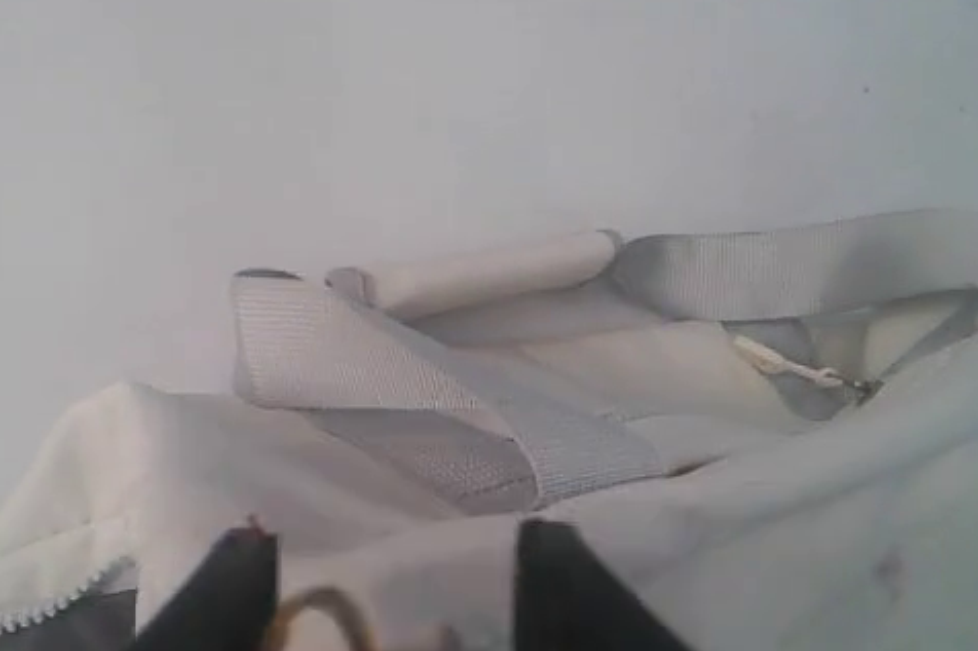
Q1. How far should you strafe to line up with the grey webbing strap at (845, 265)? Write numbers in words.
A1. right nineteen centimetres

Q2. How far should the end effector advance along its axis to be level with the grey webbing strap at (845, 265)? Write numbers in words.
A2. thirty centimetres

